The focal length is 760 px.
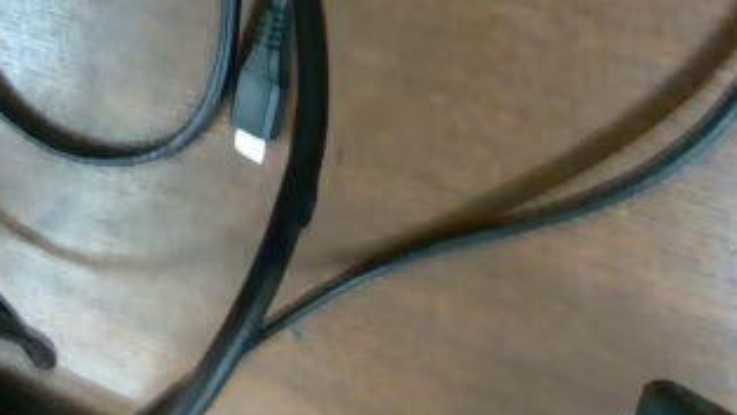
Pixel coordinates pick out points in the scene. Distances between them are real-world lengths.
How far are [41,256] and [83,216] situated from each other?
0.034 m

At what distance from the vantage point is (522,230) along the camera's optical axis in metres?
0.206

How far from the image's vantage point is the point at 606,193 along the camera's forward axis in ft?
0.643

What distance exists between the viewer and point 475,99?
199 millimetres

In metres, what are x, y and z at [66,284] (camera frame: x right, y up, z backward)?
(-0.118, -0.030, -0.289)

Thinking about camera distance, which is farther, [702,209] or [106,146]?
[106,146]

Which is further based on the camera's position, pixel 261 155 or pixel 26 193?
pixel 26 193

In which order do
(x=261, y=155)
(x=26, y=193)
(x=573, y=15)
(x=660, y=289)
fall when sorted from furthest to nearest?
(x=26, y=193)
(x=261, y=155)
(x=660, y=289)
(x=573, y=15)

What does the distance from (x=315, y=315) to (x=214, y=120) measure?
7.1 cm

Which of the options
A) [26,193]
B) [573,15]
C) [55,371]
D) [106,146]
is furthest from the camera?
[55,371]

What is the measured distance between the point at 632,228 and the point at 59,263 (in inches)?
8.01

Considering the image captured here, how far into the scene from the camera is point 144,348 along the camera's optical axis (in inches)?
11.34

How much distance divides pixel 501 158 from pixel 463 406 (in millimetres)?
84

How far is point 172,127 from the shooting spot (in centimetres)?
23.7

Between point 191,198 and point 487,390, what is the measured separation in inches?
4.30

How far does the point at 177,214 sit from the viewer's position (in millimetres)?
252

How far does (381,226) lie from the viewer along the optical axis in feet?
0.741

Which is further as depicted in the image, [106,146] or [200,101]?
[106,146]

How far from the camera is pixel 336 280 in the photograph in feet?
0.787

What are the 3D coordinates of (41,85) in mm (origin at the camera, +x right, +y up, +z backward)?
(-113, 42, -249)

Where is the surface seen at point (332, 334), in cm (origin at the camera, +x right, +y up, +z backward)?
(-1.3, -4.0, -25.1)

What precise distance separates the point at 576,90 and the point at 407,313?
86 mm

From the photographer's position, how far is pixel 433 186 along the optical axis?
0.214 meters
